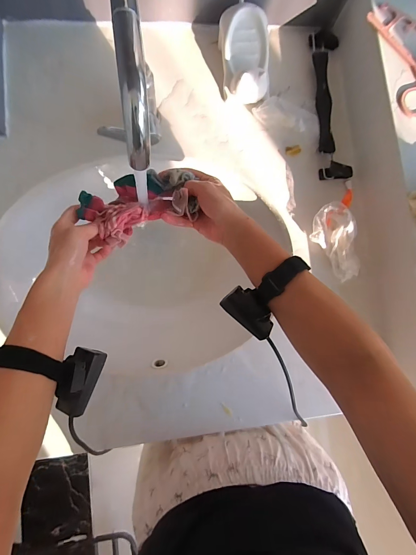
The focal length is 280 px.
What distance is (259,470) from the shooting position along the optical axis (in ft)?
1.172

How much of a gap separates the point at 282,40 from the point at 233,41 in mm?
134

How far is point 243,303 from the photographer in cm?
34.7

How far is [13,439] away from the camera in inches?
9.42

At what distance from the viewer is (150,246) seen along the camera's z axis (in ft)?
1.896

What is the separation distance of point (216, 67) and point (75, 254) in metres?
0.433

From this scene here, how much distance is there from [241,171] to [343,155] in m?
0.208

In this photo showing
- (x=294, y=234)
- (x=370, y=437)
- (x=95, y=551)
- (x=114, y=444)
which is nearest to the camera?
(x=370, y=437)

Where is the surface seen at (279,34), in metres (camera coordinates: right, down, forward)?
(0.136, -0.463, 0.539)

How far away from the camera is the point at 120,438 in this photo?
417 millimetres

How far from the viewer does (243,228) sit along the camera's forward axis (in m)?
0.349

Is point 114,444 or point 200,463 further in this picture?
point 114,444

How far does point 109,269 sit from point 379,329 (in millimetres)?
489

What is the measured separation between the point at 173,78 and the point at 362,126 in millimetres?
340

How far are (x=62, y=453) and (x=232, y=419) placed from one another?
10.08 inches

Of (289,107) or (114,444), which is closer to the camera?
(114,444)

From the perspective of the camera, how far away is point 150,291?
0.553m

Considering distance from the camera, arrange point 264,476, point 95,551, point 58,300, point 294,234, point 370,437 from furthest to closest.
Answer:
1. point 95,551
2. point 294,234
3. point 264,476
4. point 58,300
5. point 370,437

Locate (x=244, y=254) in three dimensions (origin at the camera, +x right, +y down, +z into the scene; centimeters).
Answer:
(4.5, -2.8, 35.5)

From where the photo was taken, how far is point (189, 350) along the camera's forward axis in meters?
0.518

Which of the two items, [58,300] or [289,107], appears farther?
[289,107]

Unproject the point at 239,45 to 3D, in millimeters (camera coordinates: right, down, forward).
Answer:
(53, -392, 479)

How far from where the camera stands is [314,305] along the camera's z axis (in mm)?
294
